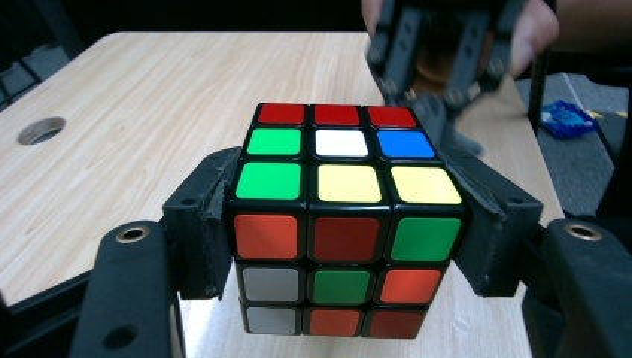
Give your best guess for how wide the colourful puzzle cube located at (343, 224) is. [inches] Roughly 2.3 in.
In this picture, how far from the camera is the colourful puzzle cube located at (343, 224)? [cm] Somewhere near 7.9 cm.
